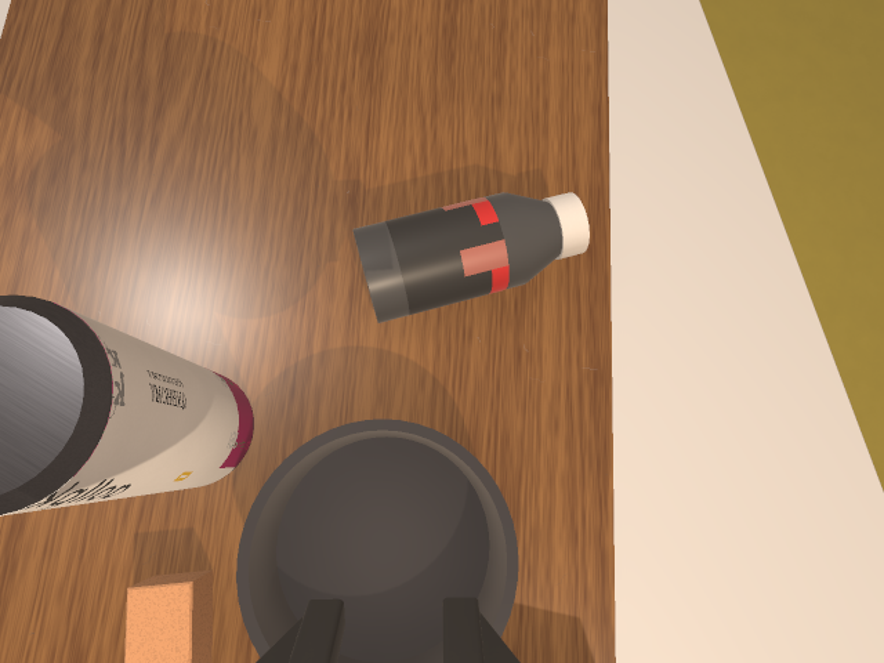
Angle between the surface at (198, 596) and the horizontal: 89°
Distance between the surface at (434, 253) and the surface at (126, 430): 136 mm
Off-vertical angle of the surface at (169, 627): 90°
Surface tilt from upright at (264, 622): 1°
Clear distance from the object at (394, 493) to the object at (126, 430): 22 mm
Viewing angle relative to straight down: 13°
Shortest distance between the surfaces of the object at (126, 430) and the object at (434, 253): 69 mm
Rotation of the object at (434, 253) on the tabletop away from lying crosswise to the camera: 16°
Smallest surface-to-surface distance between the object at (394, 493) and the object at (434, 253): 46 mm
